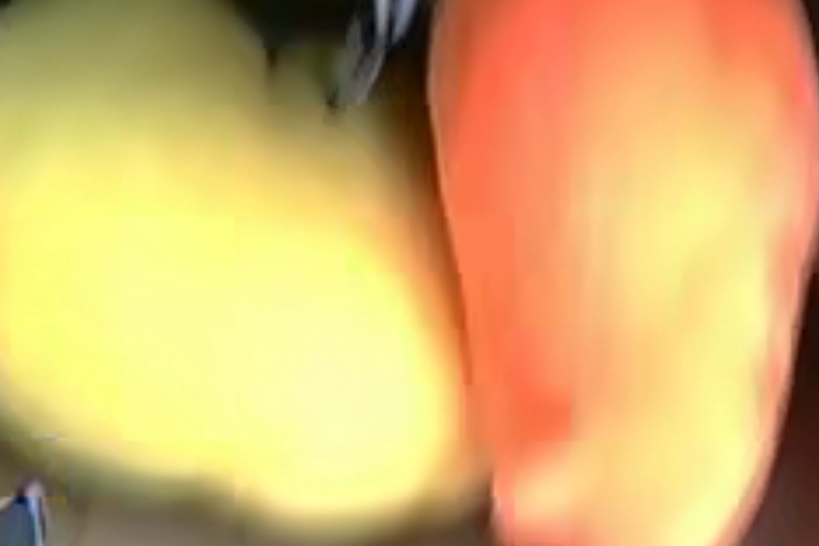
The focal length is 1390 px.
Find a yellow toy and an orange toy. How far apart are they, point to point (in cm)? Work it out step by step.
Yellow toy: at (162, 295), depth: about 16.5 cm
Orange toy: at (635, 211), depth: about 15.8 cm
Offset across the image: about 5.6 cm
Depth offset = 16.5 - 15.8 = 0.7 cm
Straight-line distance = sqrt(offset across the image^2 + depth offset^2) = sqrt(5.6^2 + 0.7^2) = 5.6 cm
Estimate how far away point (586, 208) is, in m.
0.159
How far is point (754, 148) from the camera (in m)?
0.160
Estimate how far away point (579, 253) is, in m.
0.159
